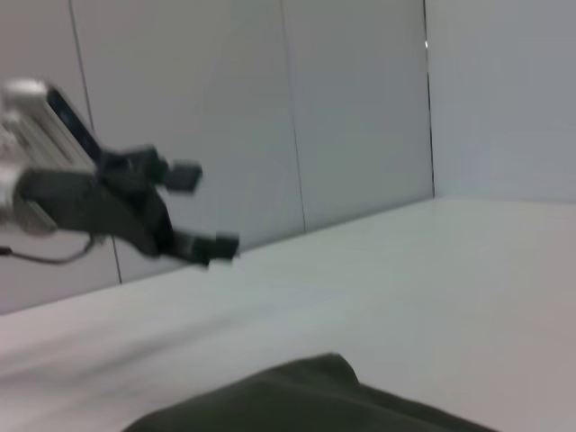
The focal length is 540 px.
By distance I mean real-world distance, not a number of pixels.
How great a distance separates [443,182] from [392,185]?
0.478ft

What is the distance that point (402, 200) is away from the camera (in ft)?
4.242

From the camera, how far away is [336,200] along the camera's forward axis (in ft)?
3.818

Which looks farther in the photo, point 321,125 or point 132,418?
point 321,125

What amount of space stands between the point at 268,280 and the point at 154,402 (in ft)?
1.138

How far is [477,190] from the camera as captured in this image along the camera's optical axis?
49.27 inches

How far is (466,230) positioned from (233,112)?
467 mm

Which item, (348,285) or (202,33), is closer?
(348,285)

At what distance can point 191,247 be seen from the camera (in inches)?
20.97

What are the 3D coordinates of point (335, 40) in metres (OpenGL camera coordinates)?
(0.085, 0.358, -1.112)

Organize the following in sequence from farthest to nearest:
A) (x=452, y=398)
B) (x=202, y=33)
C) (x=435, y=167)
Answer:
(x=435, y=167)
(x=202, y=33)
(x=452, y=398)

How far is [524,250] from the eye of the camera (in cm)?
80.6

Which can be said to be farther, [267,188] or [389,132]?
[389,132]

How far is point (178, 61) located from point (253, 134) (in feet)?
0.617

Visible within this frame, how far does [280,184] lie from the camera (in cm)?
106.6

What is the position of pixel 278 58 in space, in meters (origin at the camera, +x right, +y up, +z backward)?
(-0.028, 0.300, -1.030)

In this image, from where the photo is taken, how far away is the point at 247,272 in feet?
2.839

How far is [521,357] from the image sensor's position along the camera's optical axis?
0.478 m

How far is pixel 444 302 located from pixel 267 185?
49.9 centimetres

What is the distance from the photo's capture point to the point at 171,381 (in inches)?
20.17

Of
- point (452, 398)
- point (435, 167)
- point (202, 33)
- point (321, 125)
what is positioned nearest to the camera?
point (452, 398)

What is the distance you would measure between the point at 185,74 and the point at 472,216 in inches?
24.00

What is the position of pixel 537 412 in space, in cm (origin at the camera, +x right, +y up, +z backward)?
(17.4, -14.0, -39.3)
